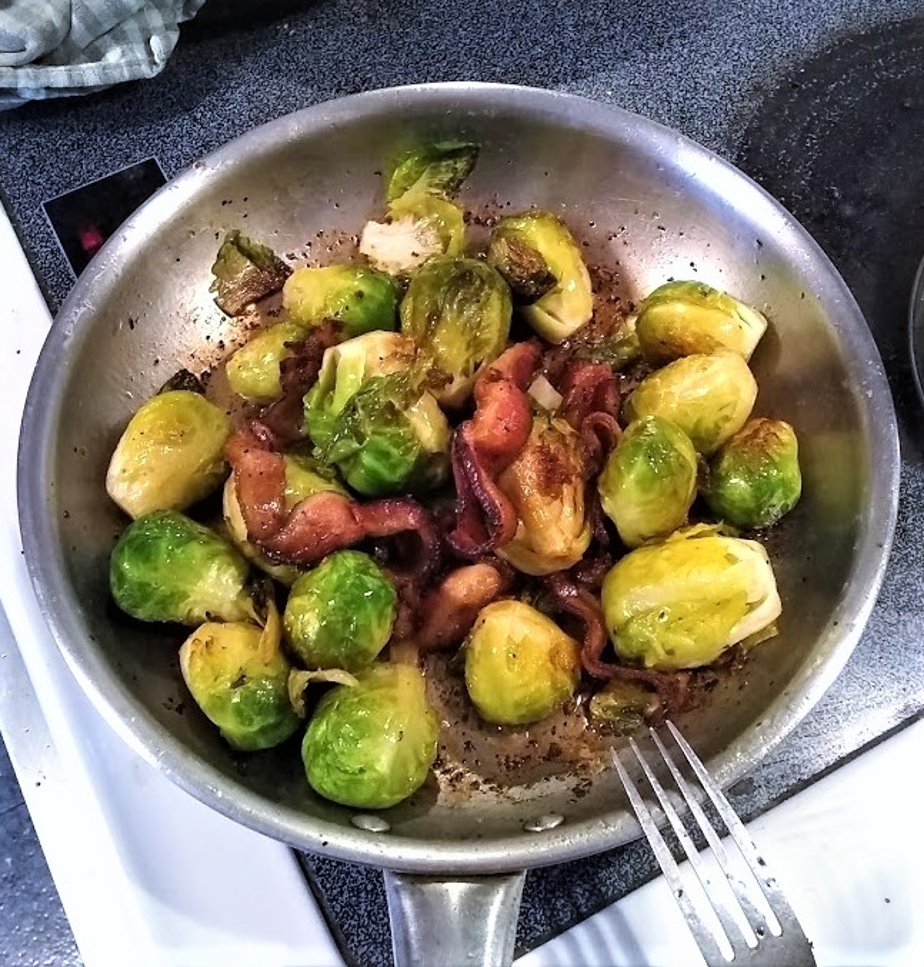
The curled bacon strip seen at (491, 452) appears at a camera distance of 0.434 metres.
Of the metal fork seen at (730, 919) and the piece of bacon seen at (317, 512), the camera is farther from the piece of bacon.
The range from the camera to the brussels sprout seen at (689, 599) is 0.417 metres.
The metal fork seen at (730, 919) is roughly 0.023 metres across.
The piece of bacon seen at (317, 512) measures 0.022 metres across.
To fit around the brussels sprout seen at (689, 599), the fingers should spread 0.036 metres.
